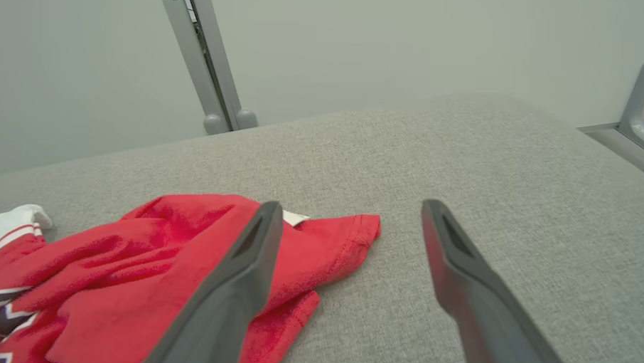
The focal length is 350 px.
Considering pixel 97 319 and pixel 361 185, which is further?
pixel 361 185

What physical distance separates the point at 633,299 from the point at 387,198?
162 mm

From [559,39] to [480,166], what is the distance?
645mm

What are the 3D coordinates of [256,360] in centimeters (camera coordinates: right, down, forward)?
(-3.2, 8.8, 17.4)

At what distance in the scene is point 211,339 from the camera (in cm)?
6.7

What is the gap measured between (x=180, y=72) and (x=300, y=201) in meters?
0.56

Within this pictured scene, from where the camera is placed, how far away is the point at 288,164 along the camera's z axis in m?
0.33

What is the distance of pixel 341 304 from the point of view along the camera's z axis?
8.06 inches

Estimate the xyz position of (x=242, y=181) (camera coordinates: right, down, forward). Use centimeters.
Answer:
(-7.0, 0.0, 31.7)

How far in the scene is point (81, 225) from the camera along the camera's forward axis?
0.29 m

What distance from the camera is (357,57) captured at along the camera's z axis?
2.377 ft

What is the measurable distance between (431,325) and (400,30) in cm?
64.5

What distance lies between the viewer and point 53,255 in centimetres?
20.2

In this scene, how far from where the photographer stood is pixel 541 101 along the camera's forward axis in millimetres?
810

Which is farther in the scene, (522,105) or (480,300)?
(522,105)

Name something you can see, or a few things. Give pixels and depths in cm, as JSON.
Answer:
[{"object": "metal post", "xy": [197, 35], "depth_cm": 68.8}]

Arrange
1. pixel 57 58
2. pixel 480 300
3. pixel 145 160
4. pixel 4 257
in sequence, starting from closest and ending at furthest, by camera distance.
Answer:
pixel 480 300
pixel 4 257
pixel 145 160
pixel 57 58

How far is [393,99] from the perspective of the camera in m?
0.78
